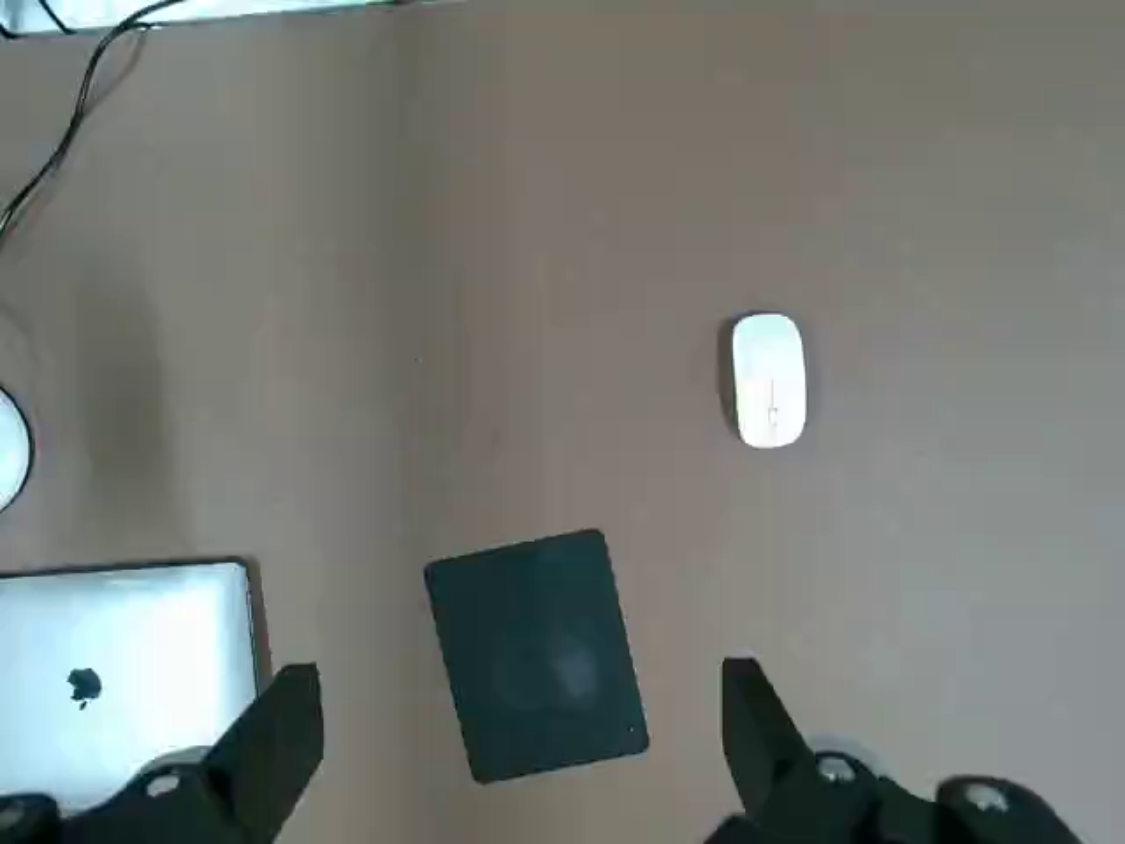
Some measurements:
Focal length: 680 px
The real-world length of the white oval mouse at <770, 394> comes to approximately 11.2 centimeters.
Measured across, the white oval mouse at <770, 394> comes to 5.8 centimeters.
